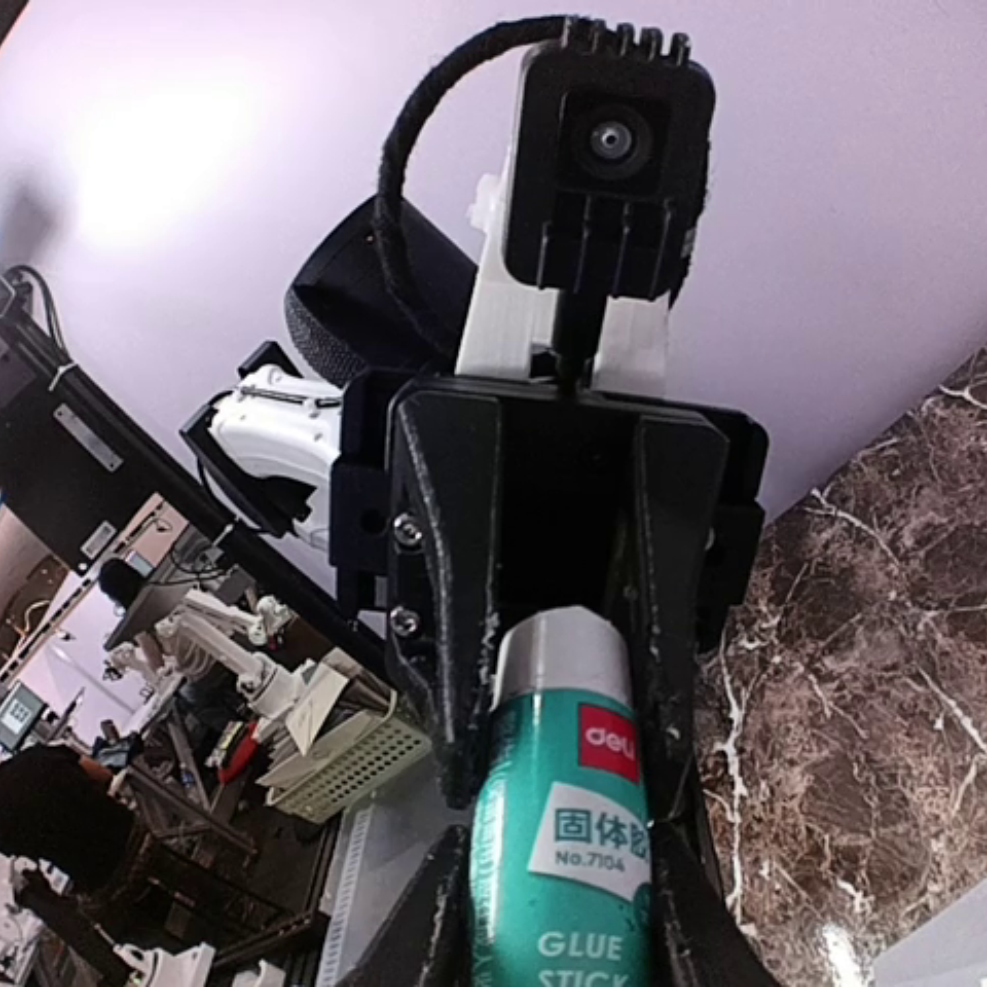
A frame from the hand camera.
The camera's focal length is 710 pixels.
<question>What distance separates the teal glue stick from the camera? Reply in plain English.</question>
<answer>Maybe 7.4 cm.</answer>
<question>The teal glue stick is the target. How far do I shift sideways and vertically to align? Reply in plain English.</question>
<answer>0.1 cm to the right and 1.9 cm up, roughly.</answer>
